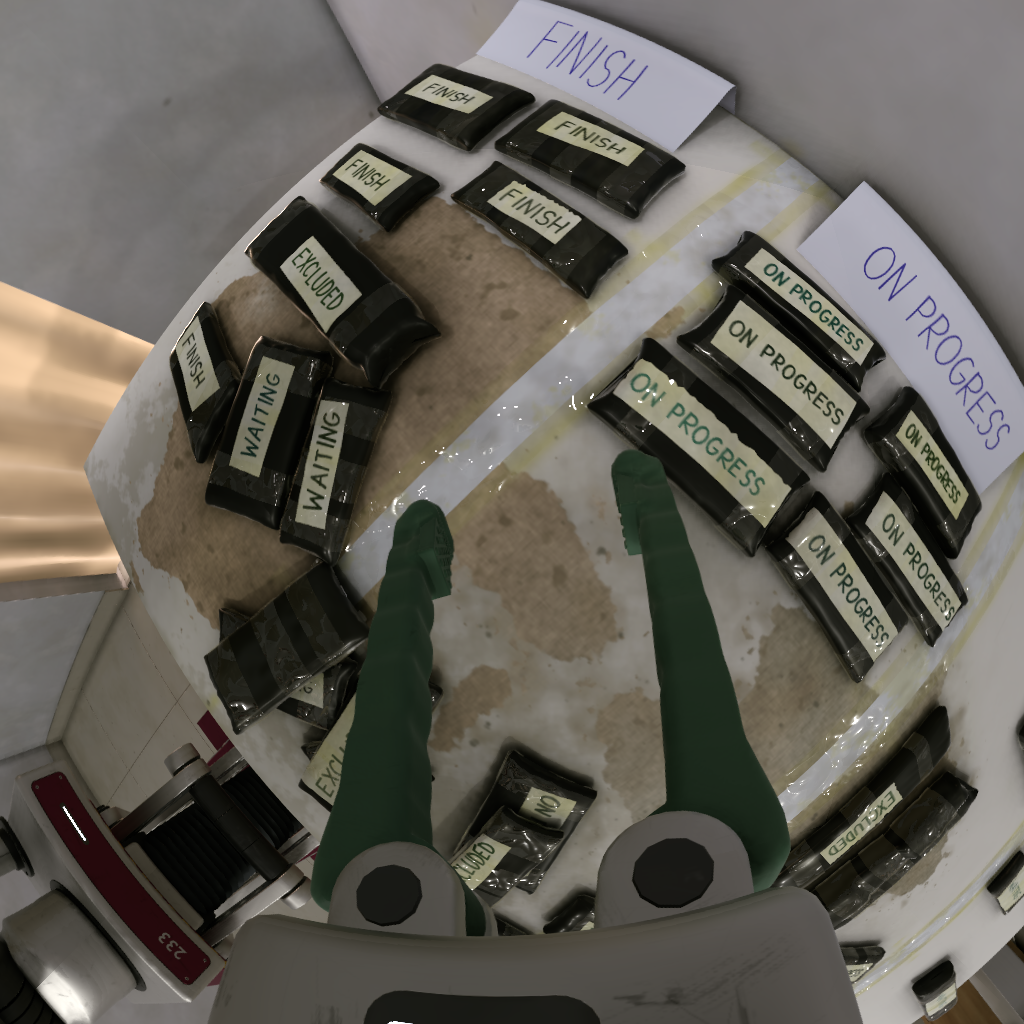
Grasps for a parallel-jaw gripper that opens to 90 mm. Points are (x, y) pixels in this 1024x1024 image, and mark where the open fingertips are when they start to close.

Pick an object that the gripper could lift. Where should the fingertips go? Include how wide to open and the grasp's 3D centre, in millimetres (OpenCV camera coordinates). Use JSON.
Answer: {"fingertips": [[349, 217], [425, 167]], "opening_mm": 64, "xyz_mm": [-87, -222, 260]}

